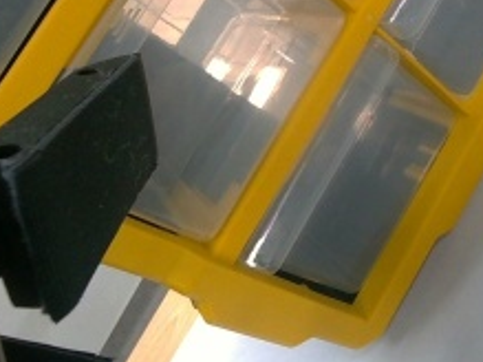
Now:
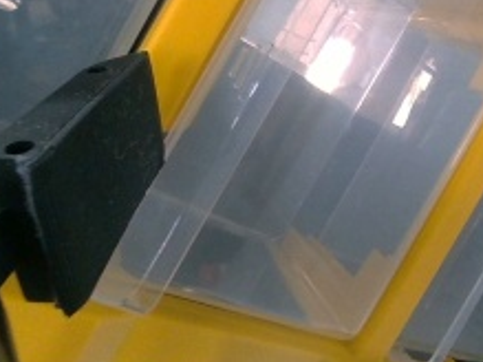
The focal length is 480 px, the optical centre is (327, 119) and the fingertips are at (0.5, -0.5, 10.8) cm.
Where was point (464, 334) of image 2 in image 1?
[301, 249]
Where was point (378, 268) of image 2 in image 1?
[230, 193]
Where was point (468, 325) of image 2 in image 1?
[305, 243]
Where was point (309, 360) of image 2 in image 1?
[175, 251]
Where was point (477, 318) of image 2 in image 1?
[317, 244]
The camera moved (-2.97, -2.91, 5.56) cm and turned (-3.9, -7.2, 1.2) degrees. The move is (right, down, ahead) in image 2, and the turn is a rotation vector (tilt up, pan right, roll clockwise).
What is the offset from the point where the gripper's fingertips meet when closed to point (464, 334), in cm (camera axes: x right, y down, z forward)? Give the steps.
In image 1: (301, 249)
Lens distortion: small
Corrected for the turn = (301, 249) rotated by (3.9, 7.2, -1.2) degrees = (364, 215)
Disparity in y = 215 - 334 = -119 px
Pixels from centre = 215 - 119 = 96 px
Depth = (focal length × move down - pixels from centre × move ahead) / disparity = (480 × (-2.91) - 96 × 5.56) / (-119) = (-1396.8 - 533.76) / (-119) = -1930.56 / (-119) = 16.2 cm
Right of the camera = (x - centre x) × depth / focal length = (464 - 327) × 16.2 / 480 = 4.6 cm
Down from the camera = (y - centre y) × depth / focal length = (334 - 119) × 16.2 / 480 = 7.3 cm
From the fingertips = (right, down, depth) - fingertips = (4.6, 7.3, 16.2) - (0.5, -0.5, 10.8) = (4.1, 7.8, 5.4) cm
Between the fingers? no
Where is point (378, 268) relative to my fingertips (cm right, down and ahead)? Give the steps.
In image 1: (230, 193)
Lens distortion: small
Corrected for the turn = (230, 193) rotated by (3.9, 7.2, -1.2) degrees = (293, 160)
Disparity in y = 160 - 268 = -108 px
Pixels from centre = 160 - 119 = 41 px
Depth = (focal length × move down - pixels from centre × move ahead) / disparity = (480 × (-2.91) - 41 × 5.56) / (-108) = (-1396.8 - 227.96) / (-108) = -1624.76 / (-108) = 15.0 cm
Right of the camera = (x - centre x) × depth / focal length = (378 - 327) × 15.0 / 480 = 1.6 cm
Down from the camera = (y - centre y) × depth / focal length = (268 - 119) × 15.0 / 480 = 4.7 cm
From the fingertips = (right, down, depth) - fingertips = (1.6, 4.7, 15.0) - (0.5, -0.5, 10.8) = (1.1, 5.2, 4.2) cm
Between the fingers? no
